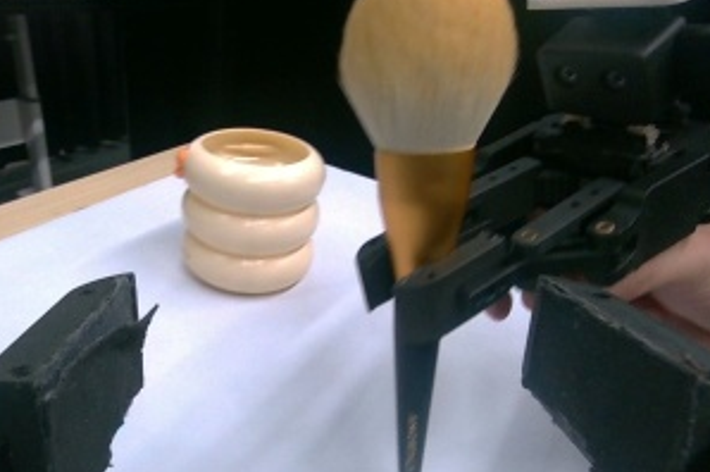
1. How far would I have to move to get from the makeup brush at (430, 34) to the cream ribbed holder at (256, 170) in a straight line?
20.2 centimetres
